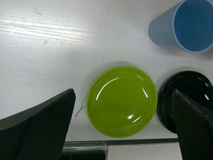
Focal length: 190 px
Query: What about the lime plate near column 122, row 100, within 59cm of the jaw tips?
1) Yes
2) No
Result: 1) Yes
